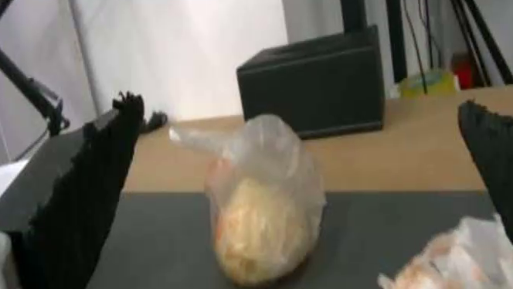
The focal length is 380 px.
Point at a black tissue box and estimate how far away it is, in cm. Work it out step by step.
Position in the image: (322, 84)
Edges: (240, 95), (382, 77)
Size in the image = √((382 - 240)² + (95 - 77)²) = 143 px
True size ≈ 20.8 cm
Depth = focal length × true size / size in the image = 380 × 20.8 / 143 = 55.3 cm
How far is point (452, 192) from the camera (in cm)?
31.6
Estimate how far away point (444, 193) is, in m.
0.318
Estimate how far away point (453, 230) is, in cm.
27.5
